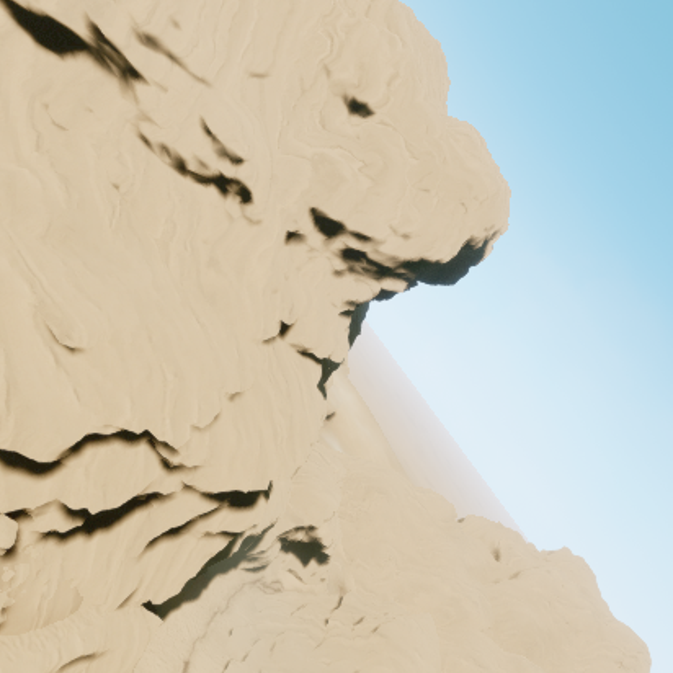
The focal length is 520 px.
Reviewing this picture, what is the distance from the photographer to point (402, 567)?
262 feet

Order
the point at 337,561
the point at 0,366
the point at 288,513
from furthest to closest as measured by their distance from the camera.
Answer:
the point at 337,561
the point at 288,513
the point at 0,366

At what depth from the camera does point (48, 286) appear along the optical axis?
26.9 metres

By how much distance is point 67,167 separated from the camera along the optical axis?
3002 cm

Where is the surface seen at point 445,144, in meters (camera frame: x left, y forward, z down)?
(-8.73, 39.98, -15.26)

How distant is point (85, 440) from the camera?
2738cm

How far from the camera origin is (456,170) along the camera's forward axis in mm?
39942

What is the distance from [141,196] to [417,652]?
45148 millimetres

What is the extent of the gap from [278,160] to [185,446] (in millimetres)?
19008

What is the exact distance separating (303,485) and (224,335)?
30037 mm

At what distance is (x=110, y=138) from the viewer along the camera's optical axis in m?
31.5

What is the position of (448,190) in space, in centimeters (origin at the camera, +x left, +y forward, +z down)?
(-864, 3849, -1118)

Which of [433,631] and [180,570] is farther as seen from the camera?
[433,631]

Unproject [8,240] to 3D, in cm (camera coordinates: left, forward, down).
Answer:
(1528, 2698, -464)

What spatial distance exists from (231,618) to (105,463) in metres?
30.4

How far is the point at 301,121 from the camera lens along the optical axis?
3707 centimetres

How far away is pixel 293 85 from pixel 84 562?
31756 mm

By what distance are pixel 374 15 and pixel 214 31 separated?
592 inches

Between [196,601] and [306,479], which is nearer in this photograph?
[196,601]

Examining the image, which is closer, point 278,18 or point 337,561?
point 278,18

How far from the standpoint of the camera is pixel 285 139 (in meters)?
36.2

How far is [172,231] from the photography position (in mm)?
32592

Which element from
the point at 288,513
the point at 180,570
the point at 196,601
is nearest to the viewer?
the point at 180,570
